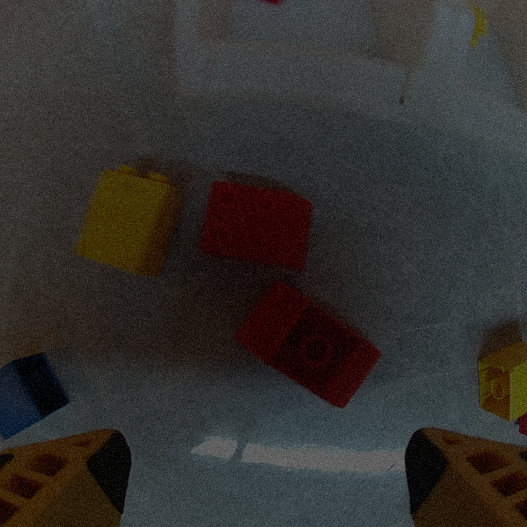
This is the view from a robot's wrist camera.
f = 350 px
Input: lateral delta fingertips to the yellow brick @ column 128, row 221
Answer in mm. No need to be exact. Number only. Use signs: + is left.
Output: +45
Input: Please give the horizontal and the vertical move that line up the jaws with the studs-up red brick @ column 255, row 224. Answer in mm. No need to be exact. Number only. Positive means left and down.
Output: (-7, -36)
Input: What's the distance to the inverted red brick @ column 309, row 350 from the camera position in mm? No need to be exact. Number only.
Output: 145
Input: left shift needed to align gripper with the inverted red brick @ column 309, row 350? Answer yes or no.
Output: No
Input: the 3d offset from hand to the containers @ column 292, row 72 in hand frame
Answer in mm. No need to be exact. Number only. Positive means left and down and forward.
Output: (-24, -102, +95)
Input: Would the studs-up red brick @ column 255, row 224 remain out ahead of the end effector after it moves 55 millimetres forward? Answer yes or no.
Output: Yes
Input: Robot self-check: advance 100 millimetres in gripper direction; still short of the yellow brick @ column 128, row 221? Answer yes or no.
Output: No
